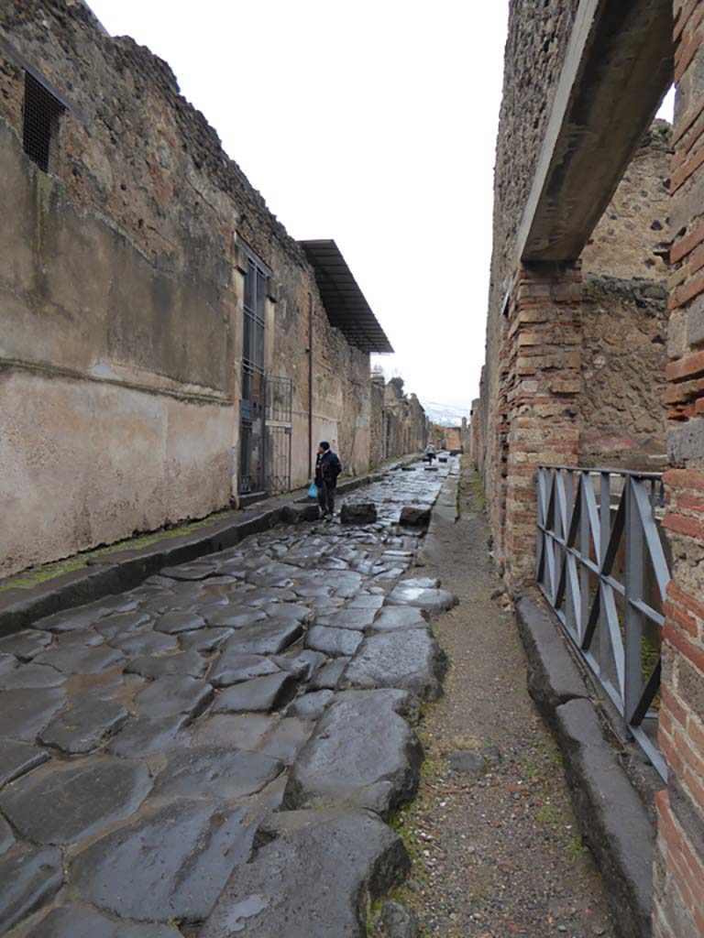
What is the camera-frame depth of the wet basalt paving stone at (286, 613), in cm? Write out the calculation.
Edge pixels: (267, 607), (312, 616)
Actual size across the line of sight ≈ 33.0 cm
Apparent size = √((312 − 267)² + (616 − 607)²) = 46 px
Focal length ≈ 520 px
Distance = focal length × actual size / apparent size = 520 × 33.0 / 46 = 373.0 cm
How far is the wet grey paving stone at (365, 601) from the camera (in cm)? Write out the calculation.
Edge pixels: (347, 602), (383, 602)
Actual size across the line of sight ≈ 27.0 cm
Apparent size = 383 − 347 = 36 px
Distance = focal length × actual size / apparent size = 520 × 27.0 / 36 = 390.0 cm
